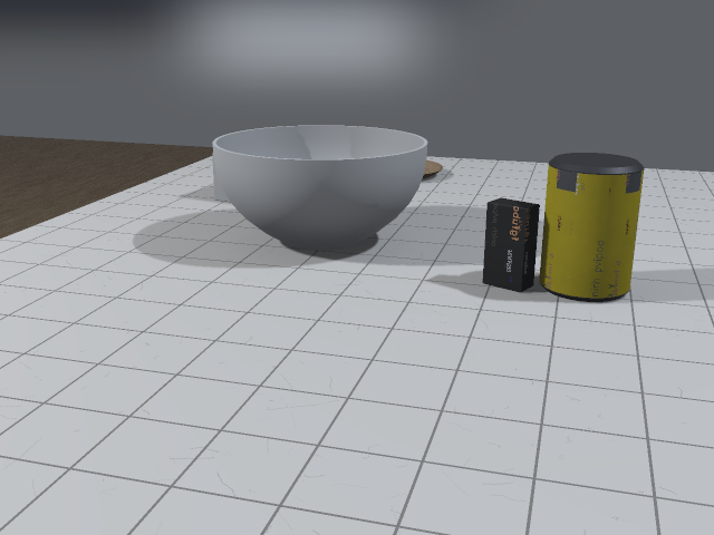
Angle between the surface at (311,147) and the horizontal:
81°
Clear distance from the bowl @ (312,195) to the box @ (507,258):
93 millimetres
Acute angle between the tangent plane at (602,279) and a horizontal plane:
90°
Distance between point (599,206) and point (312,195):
240 millimetres
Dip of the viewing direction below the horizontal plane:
18°
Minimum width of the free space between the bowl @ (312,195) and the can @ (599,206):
129 millimetres
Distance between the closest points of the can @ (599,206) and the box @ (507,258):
5 millimetres
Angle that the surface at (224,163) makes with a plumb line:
4°
